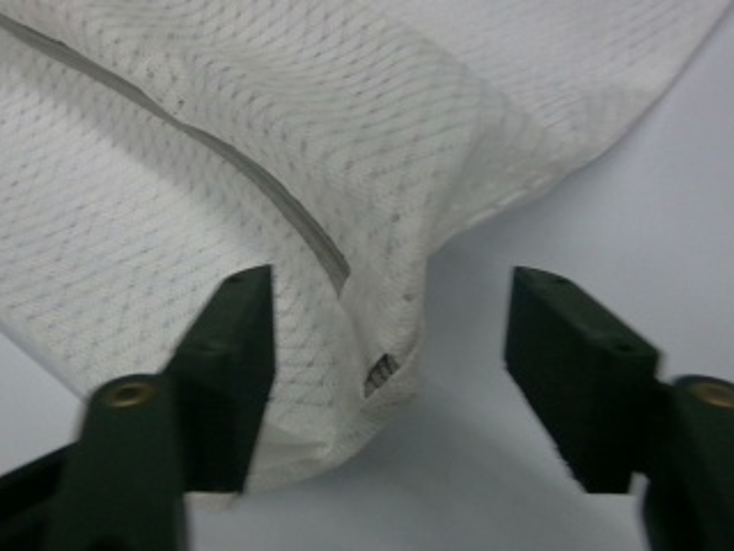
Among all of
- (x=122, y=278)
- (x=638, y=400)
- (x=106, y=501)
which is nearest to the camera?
(x=106, y=501)

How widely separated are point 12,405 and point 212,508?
0.070 meters

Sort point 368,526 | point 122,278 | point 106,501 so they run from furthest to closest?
point 122,278, point 368,526, point 106,501

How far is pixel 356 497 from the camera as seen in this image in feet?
0.446

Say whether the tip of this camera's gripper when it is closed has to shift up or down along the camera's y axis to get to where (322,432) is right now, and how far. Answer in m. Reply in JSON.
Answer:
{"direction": "down", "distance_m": 0.034}

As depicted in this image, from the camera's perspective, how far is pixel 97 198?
0.173 m

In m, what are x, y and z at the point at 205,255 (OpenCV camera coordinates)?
(-0.053, -0.006, 0.161)

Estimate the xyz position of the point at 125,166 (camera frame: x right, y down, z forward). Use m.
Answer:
(-0.087, -0.039, 0.176)

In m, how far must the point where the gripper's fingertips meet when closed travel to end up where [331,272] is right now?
0.041

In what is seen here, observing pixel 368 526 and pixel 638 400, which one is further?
pixel 368 526

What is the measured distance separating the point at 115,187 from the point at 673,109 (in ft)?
0.642

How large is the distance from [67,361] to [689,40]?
0.774 ft

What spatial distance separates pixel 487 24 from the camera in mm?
192

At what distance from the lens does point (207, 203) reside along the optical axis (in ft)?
0.543

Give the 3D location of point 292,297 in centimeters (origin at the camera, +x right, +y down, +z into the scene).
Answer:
(-2.3, 0.7, 15.0)

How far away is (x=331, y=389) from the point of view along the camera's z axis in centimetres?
13.4

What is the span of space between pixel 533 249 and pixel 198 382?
120mm

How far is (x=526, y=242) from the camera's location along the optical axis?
159mm

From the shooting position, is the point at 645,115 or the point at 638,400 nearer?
the point at 638,400

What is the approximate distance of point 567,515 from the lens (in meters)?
0.133

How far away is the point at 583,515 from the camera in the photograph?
0.436 feet

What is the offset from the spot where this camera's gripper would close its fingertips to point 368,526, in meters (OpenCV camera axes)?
(-0.005, 0.061, 0.021)

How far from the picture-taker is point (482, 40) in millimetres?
189

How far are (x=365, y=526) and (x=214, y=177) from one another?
11.7 centimetres

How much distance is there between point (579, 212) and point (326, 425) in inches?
4.07

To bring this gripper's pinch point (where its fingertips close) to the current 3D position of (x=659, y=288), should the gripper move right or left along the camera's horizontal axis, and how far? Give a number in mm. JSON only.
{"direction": "right", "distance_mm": 83}
